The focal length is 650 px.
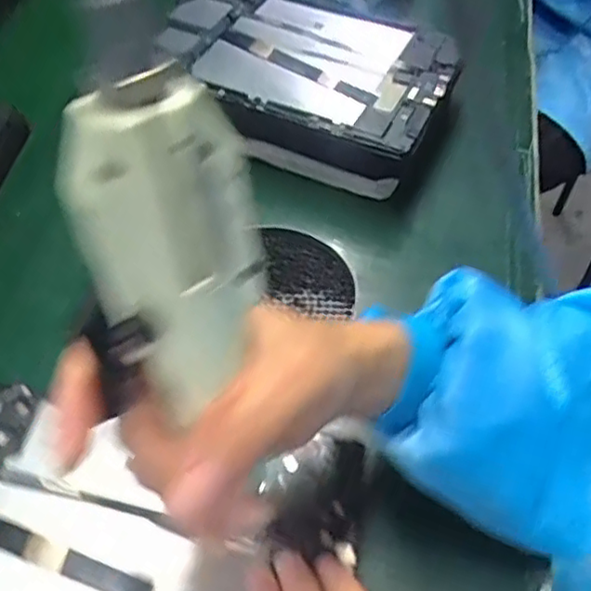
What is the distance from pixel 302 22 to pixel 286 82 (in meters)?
0.060

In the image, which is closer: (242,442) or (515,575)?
(242,442)

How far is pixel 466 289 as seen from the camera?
276 mm

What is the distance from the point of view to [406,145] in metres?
0.427

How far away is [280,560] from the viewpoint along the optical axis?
294mm

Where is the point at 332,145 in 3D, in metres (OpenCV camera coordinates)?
(0.025, -0.102, 0.450)

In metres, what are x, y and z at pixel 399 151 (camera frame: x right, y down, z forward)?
(0.067, -0.093, 0.429)

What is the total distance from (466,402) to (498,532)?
8.3 centimetres

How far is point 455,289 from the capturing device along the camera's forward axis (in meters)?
0.281

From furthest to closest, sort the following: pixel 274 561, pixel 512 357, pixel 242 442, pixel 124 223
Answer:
pixel 274 561
pixel 512 357
pixel 242 442
pixel 124 223

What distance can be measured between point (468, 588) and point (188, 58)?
406 mm

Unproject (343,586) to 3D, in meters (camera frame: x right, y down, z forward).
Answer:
(0.021, 0.127, 0.282)

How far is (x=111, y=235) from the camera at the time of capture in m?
0.165

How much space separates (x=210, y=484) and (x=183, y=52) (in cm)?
39.6

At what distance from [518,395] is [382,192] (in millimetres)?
237

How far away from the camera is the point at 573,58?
2.384 ft

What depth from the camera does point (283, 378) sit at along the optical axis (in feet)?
0.653

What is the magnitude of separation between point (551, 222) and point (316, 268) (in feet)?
2.973

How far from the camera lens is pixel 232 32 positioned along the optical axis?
507 mm

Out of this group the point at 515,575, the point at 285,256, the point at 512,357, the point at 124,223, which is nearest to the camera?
the point at 124,223

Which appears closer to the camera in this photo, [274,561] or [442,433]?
[442,433]

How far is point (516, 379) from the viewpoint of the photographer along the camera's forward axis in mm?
257

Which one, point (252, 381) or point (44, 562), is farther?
point (44, 562)
